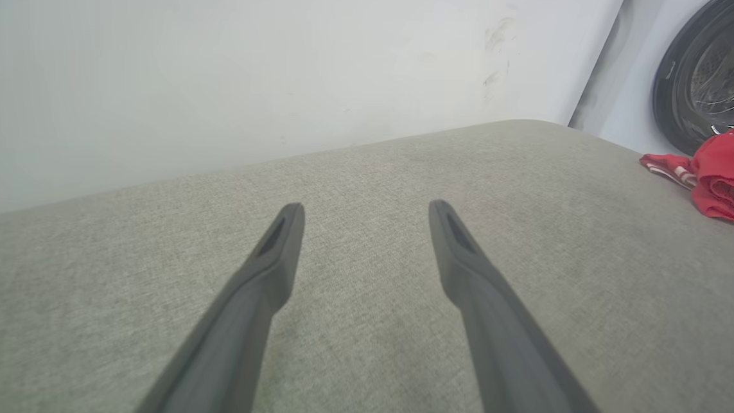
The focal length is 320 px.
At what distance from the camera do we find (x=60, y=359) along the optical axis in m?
0.13

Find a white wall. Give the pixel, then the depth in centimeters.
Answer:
(229,65), 39.6 centimeters

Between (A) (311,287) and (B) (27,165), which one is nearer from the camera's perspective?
(A) (311,287)

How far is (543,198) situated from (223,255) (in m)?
0.25

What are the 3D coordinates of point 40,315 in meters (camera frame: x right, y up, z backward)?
(-0.148, -0.050, -0.144)

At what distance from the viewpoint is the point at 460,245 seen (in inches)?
3.37

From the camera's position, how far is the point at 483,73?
656 millimetres

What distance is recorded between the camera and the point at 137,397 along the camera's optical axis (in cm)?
12.1

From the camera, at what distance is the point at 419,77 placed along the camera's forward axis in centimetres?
57.0

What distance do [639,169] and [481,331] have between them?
0.42 metres

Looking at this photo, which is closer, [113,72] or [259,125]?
[113,72]

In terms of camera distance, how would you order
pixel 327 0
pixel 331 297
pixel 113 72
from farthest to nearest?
pixel 327 0, pixel 113 72, pixel 331 297

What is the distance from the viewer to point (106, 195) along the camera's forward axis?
23.8 cm

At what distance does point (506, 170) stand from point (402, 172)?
109 mm

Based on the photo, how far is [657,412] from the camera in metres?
0.13

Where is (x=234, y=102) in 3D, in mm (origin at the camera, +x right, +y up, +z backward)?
(-179, 141, -425)

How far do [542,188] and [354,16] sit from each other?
0.36 meters

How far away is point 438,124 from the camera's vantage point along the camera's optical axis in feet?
2.18
